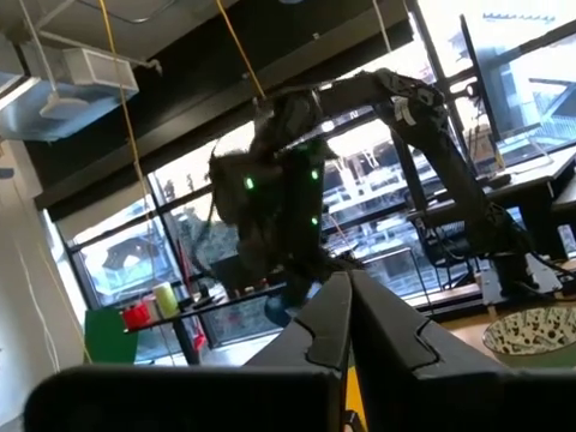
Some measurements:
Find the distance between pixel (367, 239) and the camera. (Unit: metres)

3.289 metres

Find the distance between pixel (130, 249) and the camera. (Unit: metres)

4.245 metres

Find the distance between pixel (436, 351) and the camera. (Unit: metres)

0.060 metres

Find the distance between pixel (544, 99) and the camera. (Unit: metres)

2.688 metres

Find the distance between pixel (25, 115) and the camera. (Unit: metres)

3.579 metres

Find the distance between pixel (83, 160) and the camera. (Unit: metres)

4.115 metres

